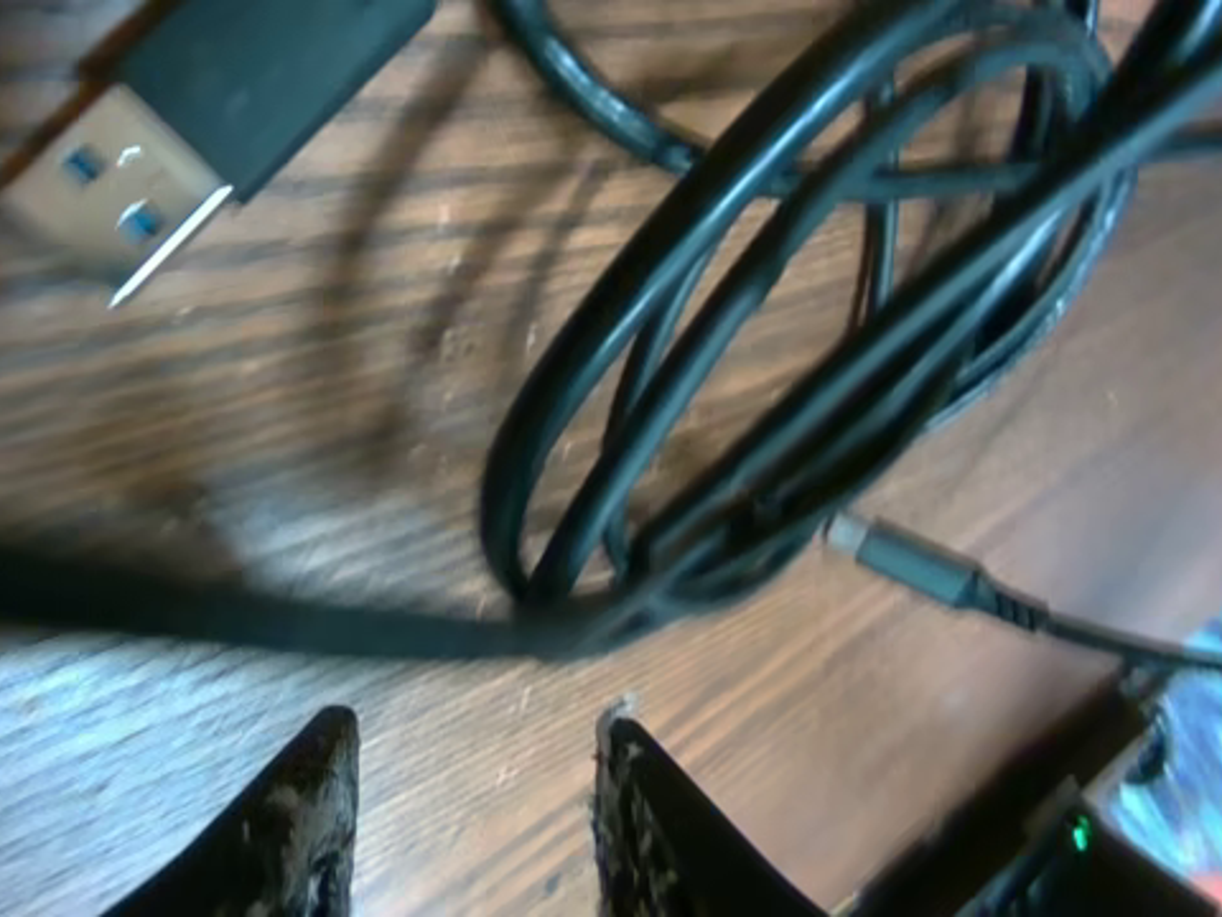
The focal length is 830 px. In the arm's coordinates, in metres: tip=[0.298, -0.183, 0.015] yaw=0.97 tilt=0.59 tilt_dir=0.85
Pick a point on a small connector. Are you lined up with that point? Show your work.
Small connector: pixel (933, 566)
Spot straight below the gripper: (373, 620)
Offset right in the picture: about 0.156 m
Offset up in the picture: about -0.052 m, after correcting for the viewing angle (in raw pixels, the point is above the landing spot)
Picture right, in the arm's axes = (cos(yaw), sin(yaw)) = (cos(0.97), sin(0.97)) = (0.565, 0.825)
Picture up, in the arm's axes = (-sin(yaw), cos(yaw)) = (-0.825, 0.565)
Move = offset right * picture right + offset up * picture up = 0.156 * (0.565, 0.825) + (-0.052) * (-0.825, 0.565) = (0.131, 0.099) m
Goal = tip + move = (0.298, -0.183) + (0.131, 0.099) = (0.429, -0.084) m
Length of the move = sqrt(0.131^2 + 0.099^2) = 0.164 m
Lined up (within 0.02 m)? 0.164 >= 0.02, so no
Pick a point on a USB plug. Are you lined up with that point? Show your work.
USB plug: pixel (220, 103)
Spot straight below the gripper: (373, 620)
Offset right in the picture: about -0.013 m
Offset up in the picture: about 0.068 m
Picture right, in the arm's axes = (cos(yaw), sin(yaw)) = (cos(0.97), sin(0.97)) = (0.565, 0.825)
Picture up, in the arm's axes = (-sin(yaw), cos(yaw)) = (-0.825, 0.565)
Move = offset right * picture right + offset up * picture up = -0.013 * (0.565, 0.825) + 0.068 * (-0.825, 0.565) = (-0.063, 0.028) m
Goal = tip + move = (0.298, -0.183) + (-0.063, 0.028) = (0.235, -0.155) m
Length of the move = sqrt((-0.063)^2 + 0.028^2) = 0.069 m
Lined up (within 0.02 m)? 0.069 >= 0.02, so no
